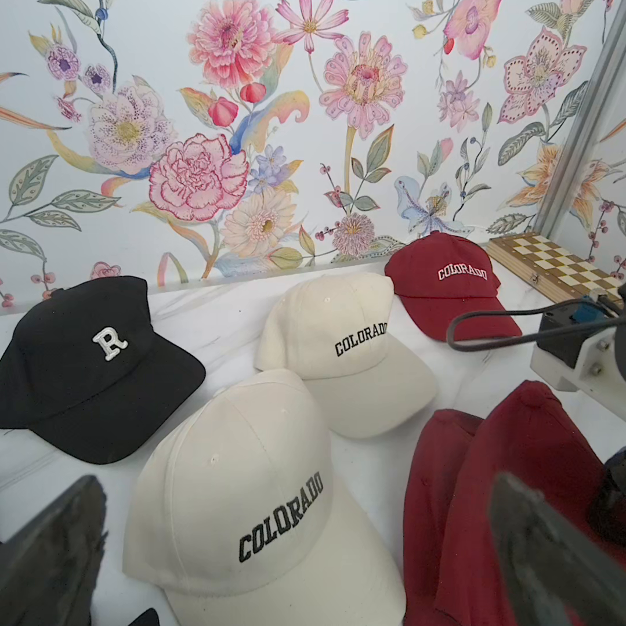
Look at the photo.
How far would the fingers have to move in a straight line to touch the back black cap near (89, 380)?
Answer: About 40.9 cm.
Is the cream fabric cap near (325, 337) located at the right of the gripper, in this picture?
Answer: Yes
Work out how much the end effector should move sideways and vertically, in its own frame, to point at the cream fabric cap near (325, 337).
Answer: Move the gripper 3.2 cm to the right and 18.8 cm down.
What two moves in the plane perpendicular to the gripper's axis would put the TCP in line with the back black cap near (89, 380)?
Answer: In the end effector's frame, pointing the fingers straight at the back black cap near (89, 380) calls for a shift of 23.0 cm to the left and 20.1 cm down.
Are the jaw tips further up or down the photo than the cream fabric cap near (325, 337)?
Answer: In the photo, the jaw tips appear further down.
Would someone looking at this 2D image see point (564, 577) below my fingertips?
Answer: Yes.
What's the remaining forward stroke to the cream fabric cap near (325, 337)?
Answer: 33.0 cm from the fingertips.
